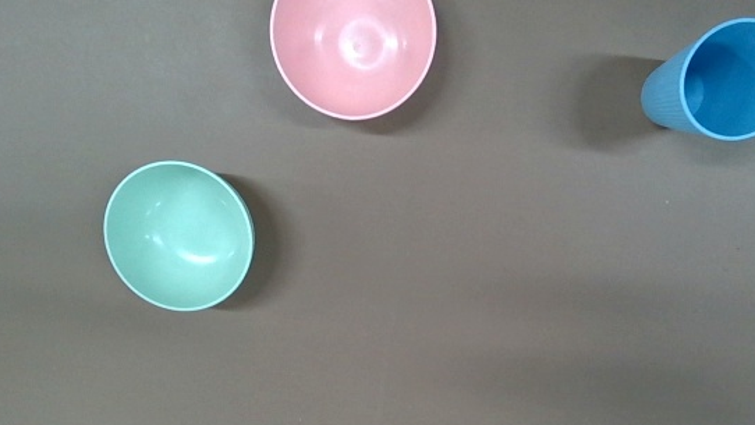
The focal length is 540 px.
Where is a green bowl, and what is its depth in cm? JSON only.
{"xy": [178, 232], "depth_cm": 52.5}
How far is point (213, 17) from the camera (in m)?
0.49
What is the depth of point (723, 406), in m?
0.54
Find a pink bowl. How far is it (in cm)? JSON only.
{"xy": [353, 16], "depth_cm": 46.8}
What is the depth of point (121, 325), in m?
0.56
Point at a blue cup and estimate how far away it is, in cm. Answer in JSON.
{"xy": [726, 87], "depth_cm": 44.5}
